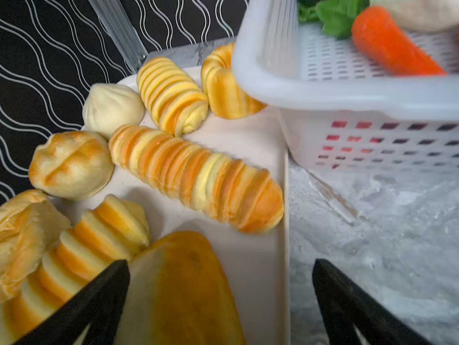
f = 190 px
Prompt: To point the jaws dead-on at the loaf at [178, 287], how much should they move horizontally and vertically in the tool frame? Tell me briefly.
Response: You'd go 2.1 cm left and 0.7 cm down.

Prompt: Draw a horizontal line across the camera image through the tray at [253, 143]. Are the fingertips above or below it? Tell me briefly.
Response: The fingertips appear below the tray at [253, 143] in the camera image.

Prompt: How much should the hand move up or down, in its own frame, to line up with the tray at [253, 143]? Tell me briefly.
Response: Moving 1.7 cm up aligns it.

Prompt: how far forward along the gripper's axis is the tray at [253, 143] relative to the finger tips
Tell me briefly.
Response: 11.7 cm along the approach axis.

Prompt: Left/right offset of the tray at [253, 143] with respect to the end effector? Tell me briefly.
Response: My estimate is 3.3 cm right.

